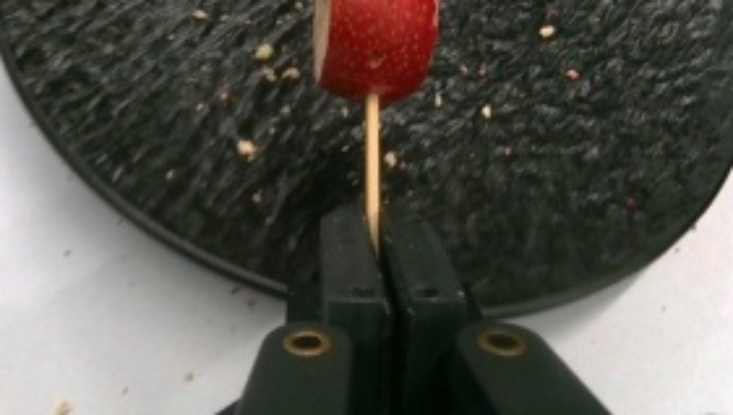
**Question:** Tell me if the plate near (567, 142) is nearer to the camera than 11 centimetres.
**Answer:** no

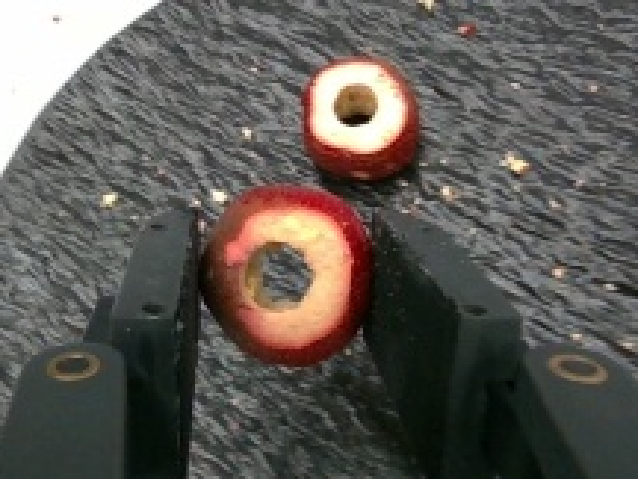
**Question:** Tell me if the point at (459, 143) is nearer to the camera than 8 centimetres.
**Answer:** no

